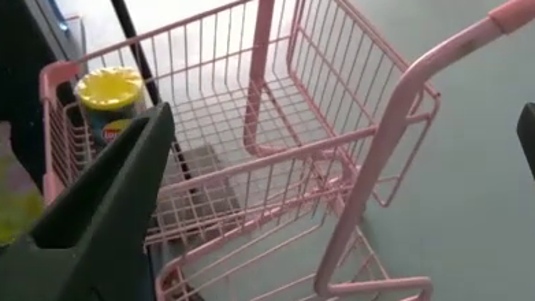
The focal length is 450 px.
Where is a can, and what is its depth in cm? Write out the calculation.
Location: (111, 85)
Edge pixels: (85, 113), (140, 94)
Apparent size = sqrt((140 - 85)^2 + (113 - 94)^2) = 58 px
True size: about 6.1 cm
Distance = focal length * true size / apparent size = 450 * 6.1 / 58 = 47.3 cm
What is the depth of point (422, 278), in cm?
97.9
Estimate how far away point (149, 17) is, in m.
2.231
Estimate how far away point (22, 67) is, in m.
0.760
